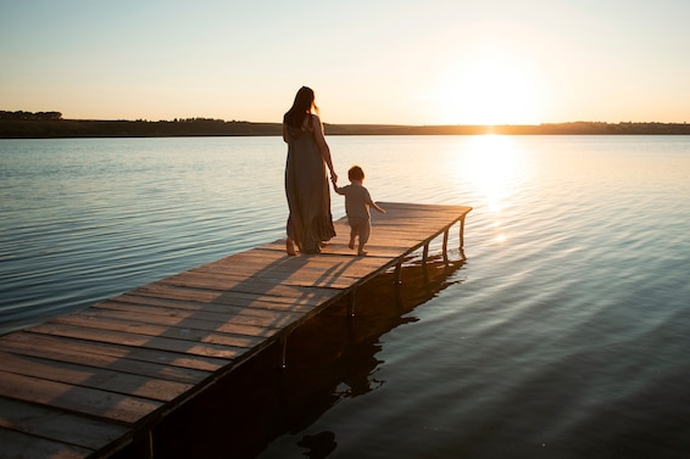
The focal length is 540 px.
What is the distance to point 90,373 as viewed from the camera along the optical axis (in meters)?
4.71

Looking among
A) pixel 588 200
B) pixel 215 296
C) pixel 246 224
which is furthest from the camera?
pixel 588 200

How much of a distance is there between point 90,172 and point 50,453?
37808 mm

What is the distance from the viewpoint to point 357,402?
611 centimetres

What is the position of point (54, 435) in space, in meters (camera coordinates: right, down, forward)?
(-1.99, 1.41, 3.75)

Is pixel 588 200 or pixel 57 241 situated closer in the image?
pixel 57 241

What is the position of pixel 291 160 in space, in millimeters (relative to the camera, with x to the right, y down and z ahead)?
(-858, -1126, 8733)

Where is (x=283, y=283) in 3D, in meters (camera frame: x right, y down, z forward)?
(-0.86, 0.75, 7.58)

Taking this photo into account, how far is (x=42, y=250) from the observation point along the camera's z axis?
44.2 ft

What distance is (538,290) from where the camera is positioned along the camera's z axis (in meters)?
10.3

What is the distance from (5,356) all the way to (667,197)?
25.9m

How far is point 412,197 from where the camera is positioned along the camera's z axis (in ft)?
82.7

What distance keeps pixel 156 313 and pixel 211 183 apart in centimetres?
2510

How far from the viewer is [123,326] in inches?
232

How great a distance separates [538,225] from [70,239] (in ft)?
45.8

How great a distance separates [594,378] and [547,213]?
14.0m

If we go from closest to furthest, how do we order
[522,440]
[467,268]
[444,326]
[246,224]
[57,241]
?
[522,440] → [444,326] → [467,268] → [57,241] → [246,224]

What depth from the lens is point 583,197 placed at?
24419 millimetres

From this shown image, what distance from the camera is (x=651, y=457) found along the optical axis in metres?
5.01

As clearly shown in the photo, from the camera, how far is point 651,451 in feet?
16.7

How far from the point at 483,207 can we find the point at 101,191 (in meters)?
17.8

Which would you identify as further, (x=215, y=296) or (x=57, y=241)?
(x=57, y=241)

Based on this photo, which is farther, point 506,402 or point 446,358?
point 446,358
